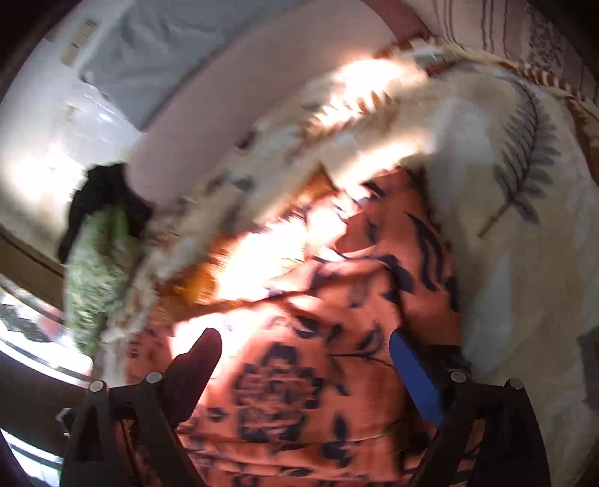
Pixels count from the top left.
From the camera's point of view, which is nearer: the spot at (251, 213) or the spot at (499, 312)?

The spot at (499, 312)

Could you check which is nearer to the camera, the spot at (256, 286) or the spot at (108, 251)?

The spot at (256, 286)

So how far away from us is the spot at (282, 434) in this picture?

11.3 cm

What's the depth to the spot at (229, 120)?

31.1 cm

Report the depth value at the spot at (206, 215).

31.2 cm

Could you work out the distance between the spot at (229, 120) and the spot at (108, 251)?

38.3 cm

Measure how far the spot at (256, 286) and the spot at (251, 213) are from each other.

9.7 cm

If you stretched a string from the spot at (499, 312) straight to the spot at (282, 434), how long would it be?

14.2 cm

